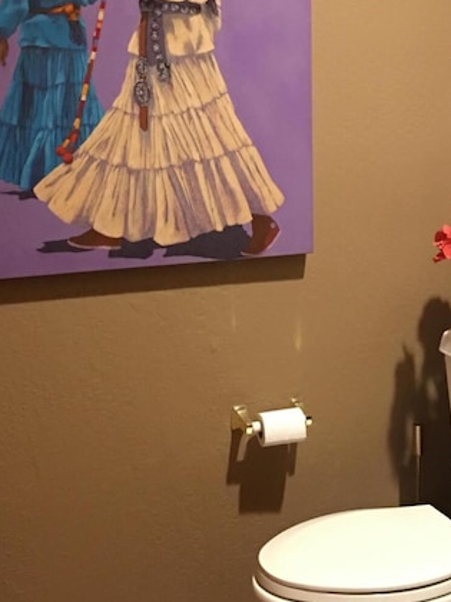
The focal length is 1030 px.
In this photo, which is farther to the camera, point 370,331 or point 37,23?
point 370,331

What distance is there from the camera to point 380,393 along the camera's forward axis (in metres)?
2.48

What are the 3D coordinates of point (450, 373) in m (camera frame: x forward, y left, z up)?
(2.30, -0.50, -0.16)

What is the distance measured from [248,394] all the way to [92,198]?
587 mm

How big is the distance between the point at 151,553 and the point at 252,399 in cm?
41

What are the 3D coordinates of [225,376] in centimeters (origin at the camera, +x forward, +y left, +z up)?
(235, 0, -17)

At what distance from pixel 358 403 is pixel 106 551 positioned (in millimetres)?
670

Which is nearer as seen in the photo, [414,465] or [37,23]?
[37,23]

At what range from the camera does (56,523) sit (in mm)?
2279

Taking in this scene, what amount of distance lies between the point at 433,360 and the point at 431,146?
516mm

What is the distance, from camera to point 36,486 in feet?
7.38

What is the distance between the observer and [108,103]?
2.11 m

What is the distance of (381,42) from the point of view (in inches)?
90.9

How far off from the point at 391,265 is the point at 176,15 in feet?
2.56

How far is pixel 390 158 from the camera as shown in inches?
93.5

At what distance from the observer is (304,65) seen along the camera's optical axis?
2229 mm

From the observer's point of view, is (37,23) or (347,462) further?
(347,462)

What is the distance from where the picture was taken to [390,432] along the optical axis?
2.51m

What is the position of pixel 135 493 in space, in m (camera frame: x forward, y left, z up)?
(2.33, 0.20, -0.42)

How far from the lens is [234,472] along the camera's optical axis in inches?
94.5
